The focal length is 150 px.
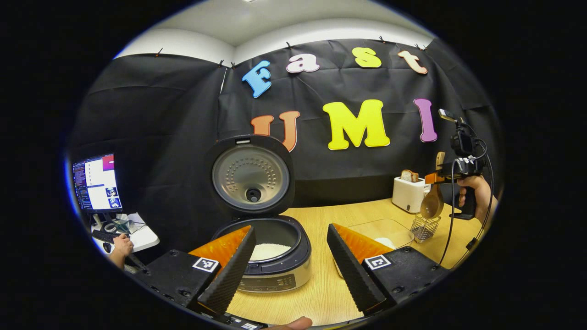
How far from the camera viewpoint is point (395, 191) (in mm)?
591

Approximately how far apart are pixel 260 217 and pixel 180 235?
0.736m

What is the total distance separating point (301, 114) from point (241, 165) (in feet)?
1.919

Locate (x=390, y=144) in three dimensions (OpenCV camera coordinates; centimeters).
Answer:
(50.2, -12.6, 62.0)

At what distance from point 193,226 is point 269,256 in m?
0.721

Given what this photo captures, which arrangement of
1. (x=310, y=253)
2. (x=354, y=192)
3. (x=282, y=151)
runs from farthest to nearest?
(x=354, y=192) → (x=282, y=151) → (x=310, y=253)

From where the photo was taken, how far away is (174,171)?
639 mm

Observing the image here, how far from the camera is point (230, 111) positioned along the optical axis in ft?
2.838

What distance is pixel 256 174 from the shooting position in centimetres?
33.2

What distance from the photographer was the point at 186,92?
0.649 m

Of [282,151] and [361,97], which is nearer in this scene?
[282,151]

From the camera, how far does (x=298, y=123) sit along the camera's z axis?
77.7 centimetres

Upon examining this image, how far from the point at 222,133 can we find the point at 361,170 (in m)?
0.887

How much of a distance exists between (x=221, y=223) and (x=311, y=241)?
716 millimetres

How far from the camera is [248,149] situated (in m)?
0.295

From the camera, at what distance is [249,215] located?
33.7cm

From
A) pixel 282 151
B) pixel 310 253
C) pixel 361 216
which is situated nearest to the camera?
pixel 310 253

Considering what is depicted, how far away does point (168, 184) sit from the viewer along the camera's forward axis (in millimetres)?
602

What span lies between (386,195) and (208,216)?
3.598ft

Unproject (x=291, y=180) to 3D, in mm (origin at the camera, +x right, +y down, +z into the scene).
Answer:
(-1, 38, 341)

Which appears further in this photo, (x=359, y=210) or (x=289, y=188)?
(x=359, y=210)

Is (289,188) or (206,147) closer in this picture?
(289,188)

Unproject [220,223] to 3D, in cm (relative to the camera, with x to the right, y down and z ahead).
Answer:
(-49.4, 44.9, 84.6)
